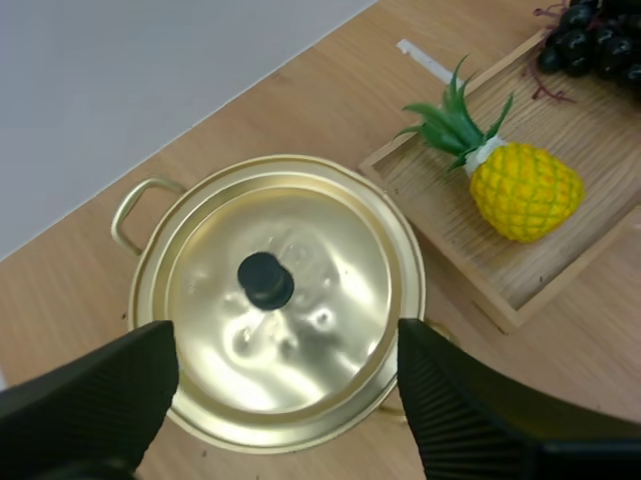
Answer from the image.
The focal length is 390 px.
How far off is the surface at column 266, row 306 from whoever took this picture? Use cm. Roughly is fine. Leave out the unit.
21
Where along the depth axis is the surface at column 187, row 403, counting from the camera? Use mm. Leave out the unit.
206
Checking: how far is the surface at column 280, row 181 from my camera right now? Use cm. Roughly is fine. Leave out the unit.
25
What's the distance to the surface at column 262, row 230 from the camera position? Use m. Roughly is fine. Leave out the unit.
0.24
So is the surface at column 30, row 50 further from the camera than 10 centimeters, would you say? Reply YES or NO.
YES
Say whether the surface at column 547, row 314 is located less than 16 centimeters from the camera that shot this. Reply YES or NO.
NO
